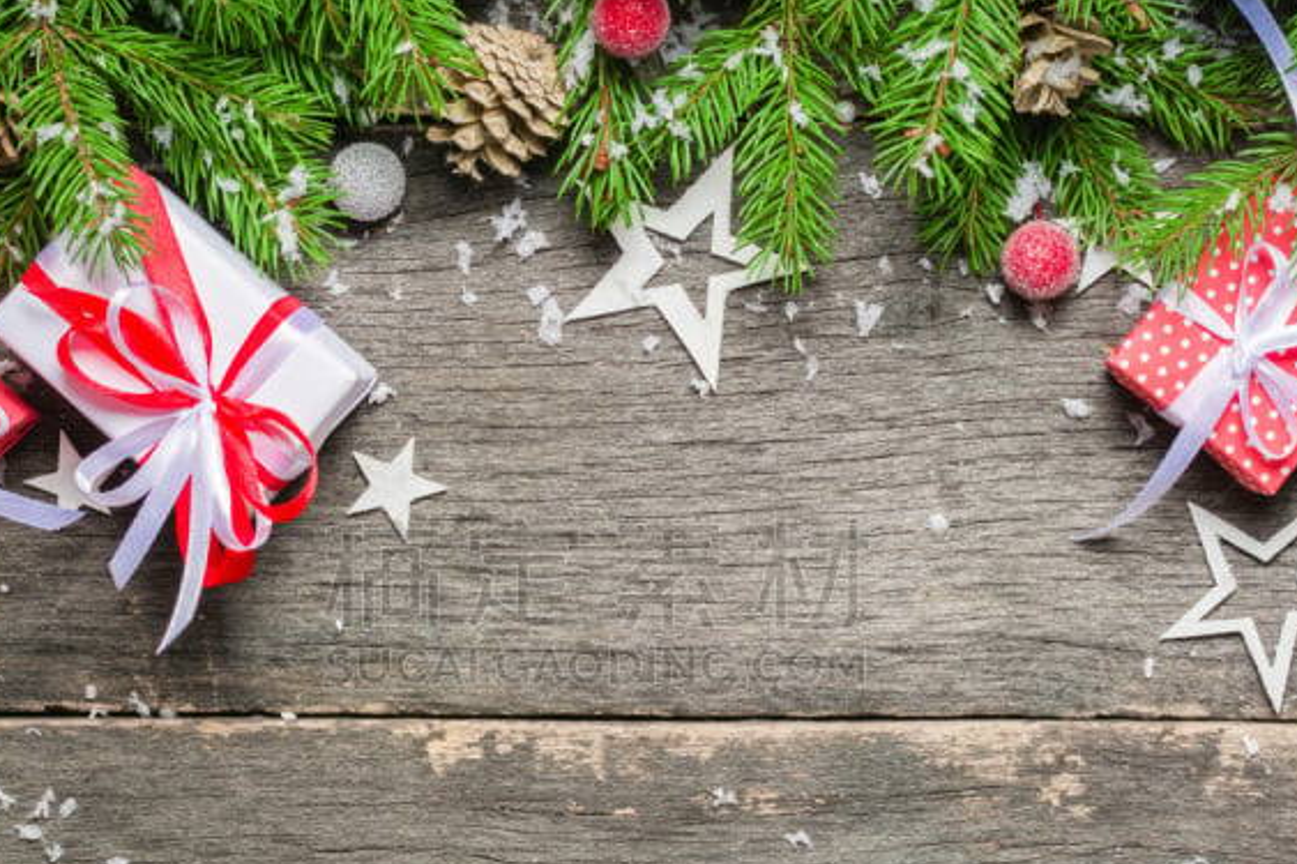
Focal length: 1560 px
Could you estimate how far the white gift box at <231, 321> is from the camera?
approx. 52.4 cm
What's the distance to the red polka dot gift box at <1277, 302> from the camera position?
approx. 53.5 cm
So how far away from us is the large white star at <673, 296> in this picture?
approx. 55.4 cm
